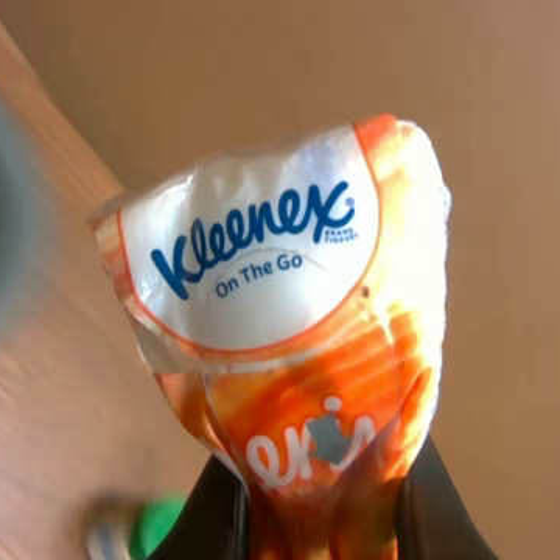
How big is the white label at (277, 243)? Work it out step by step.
Actual size ≈ 3.8 cm
Opposite edges: (132, 278), (379, 219)
Apparent size = √((379 − 132)² + (278 − 219)²) = 254 px
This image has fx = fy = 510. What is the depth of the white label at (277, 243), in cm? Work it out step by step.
Distance from the camera = focal length × actual size / apparent size = 510 × 3.8 / 254 = 7.6 cm
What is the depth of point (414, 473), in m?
0.069
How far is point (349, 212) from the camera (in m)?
0.072
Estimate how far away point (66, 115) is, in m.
0.586
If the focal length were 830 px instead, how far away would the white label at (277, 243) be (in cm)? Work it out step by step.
Distance from the camera = focal length × actual size / apparent size = 830 × 3.8 / 254 = 12.4 cm
